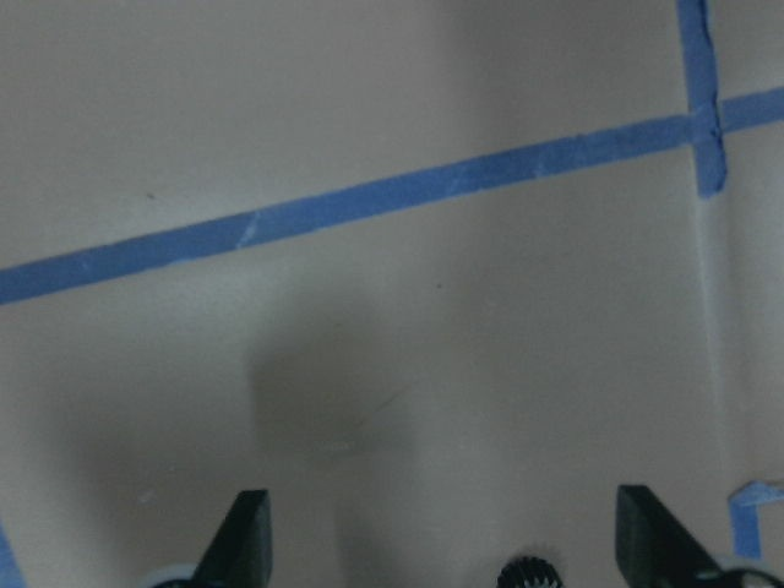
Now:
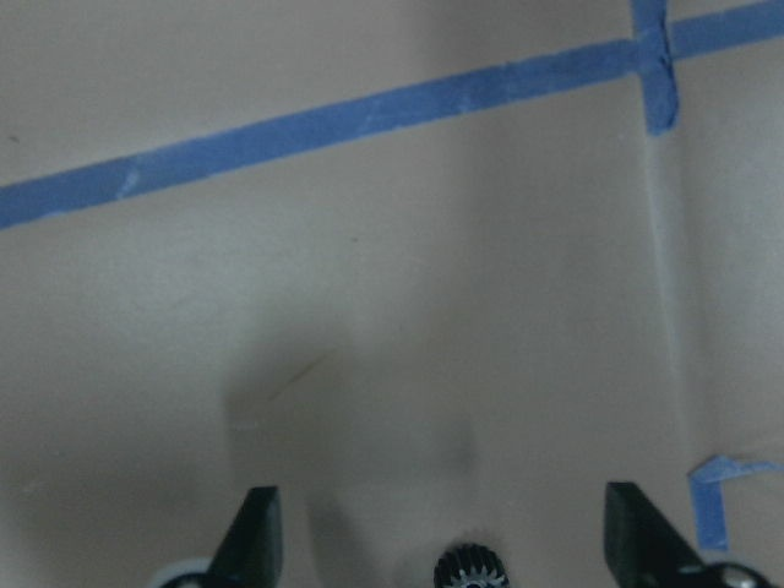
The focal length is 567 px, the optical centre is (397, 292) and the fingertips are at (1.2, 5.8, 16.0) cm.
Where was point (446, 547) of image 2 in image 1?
[508, 559]
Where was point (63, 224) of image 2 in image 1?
[188, 269]
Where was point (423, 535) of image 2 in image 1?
[488, 548]
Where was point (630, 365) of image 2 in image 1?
[678, 399]
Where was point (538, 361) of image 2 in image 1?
[596, 394]
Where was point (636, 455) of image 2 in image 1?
[681, 479]
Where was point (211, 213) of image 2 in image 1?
[317, 262]
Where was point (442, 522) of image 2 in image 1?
[506, 536]
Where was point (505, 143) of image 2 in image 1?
[573, 204]
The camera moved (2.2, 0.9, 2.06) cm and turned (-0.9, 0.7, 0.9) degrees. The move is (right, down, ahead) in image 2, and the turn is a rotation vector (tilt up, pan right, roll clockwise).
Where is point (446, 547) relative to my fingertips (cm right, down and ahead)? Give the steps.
Same point in image 1: (508, 559)
Lens distortion: small
Corrected for the turn = (508, 559) rotated by (0.9, -0.7, -0.9) degrees = (504, 546)
Disparity in x = 504 - 446 = 58 px
Pixels from centre = 504 - 397 = 107 px
Depth = (focal length · move right - pixels from centre · move ahead) / disparity = (567 · 2.2 - 107 · 2.06) / 58 = (1247.4 - 220.42) / 58 = 1026.98 / 58 = 17.7 cm
Right of the camera = (x - centre x) · depth / focal length = (446 - 397) · 17.7 / 567 = 1.5 cm
Down from the camera = (y - centre y) · depth / focal length = (547 - 292) · 17.7 / 567 = 8.0 cm
Offset = (right, down, depth) - fingertips = (1.5, 8.0, 17.7) - (1.2, 5.8, 16.0) = (0.3, 2.2, 1.7) cm
Is that point where the fingertips would close? no
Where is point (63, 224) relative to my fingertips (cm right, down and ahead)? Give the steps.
Same point in image 1: (188, 269)
Lens distortion: small
Corrected for the turn = (188, 269) rotated by (0.9, -0.7, -0.9) degrees = (180, 263)
Disparity in x = 180 - 63 = 117 px
Pixels from centre = 180 - 397 = -217 px
Depth = (focal length · move right - pixels from centre · move ahead) / disparity = (567 · 2.2 - (-217) · 2.06) / 117 = (1247.4 - (-447.02)) / 117 = 1694.42 / 117 = 14.5 cm
Right of the camera = (x - centre x) · depth / focal length = (63 - 397) · 14.5 / 567 = -8.5 cm
Down from the camera = (y - centre y) · depth / focal length = (224 - 292) · 14.5 / 567 = -1.7 cm
Offset = (right, down, depth) - fingertips = (-8.5, -1.7, 14.5) - (1.2, 5.8, 16.0) = (-9.7, -7.5, -1.5) cm
Is that point where the fingertips would close? no
